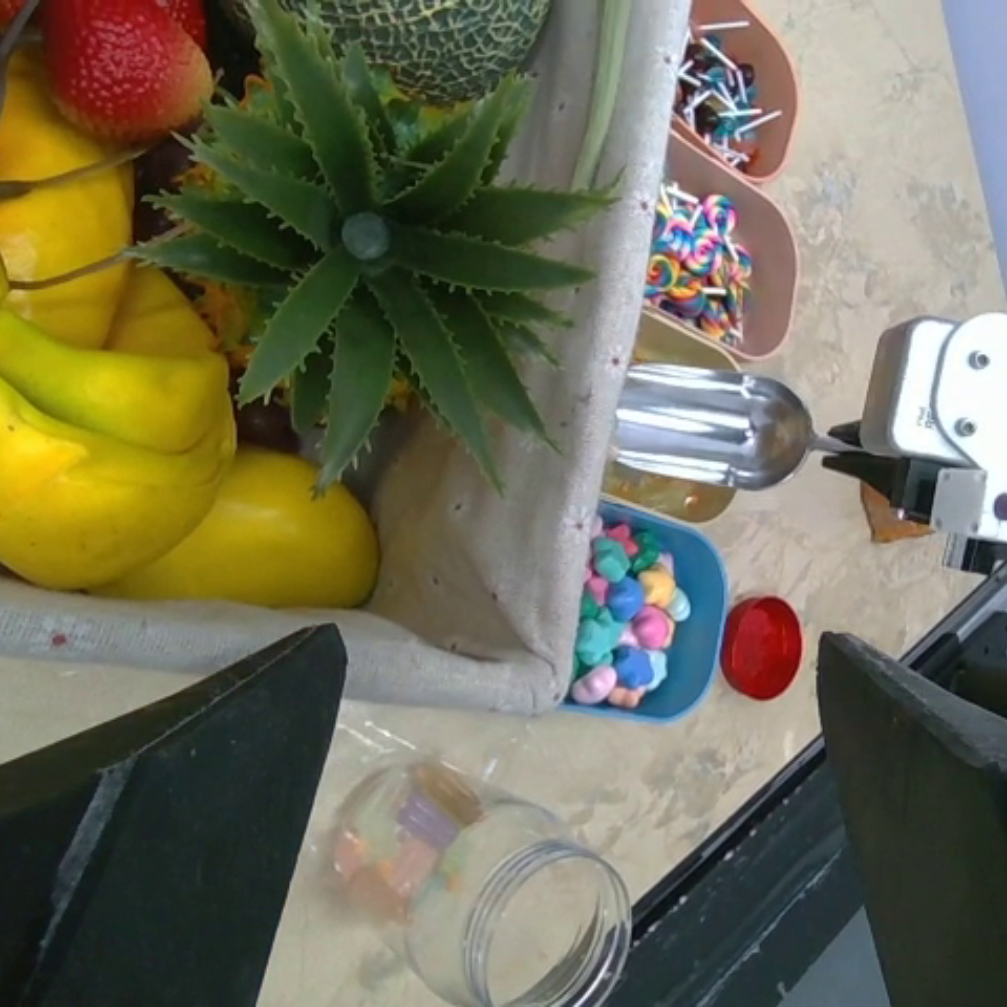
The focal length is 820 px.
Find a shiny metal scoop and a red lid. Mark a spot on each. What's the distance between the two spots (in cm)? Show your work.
Shiny metal scoop: at (718, 429), depth: about 39.2 cm
Red lid: at (764, 640), depth: about 52.7 cm
Offset in the image plane: about 13.1 cm
Depth offset = 52.7 - 39.2 = 13.5 cm
Distance = sqrt(offset in the image plane^2 + depth offset^2) = sqrt(13.1^2 + 13.5^2) = 18.8 cm
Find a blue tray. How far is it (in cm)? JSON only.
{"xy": [699, 567], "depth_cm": 45.1}
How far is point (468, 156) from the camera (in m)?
0.143
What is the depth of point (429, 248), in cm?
16.8
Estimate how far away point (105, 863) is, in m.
0.078
